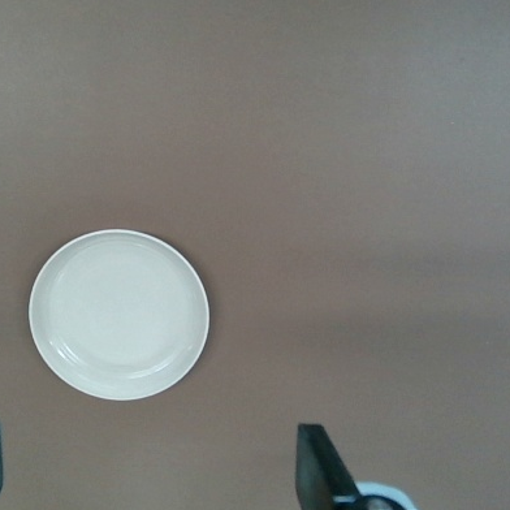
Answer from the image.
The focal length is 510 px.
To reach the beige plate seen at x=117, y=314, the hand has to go left.
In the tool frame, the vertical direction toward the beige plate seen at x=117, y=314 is down.
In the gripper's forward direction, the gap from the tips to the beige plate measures 40.8 cm.
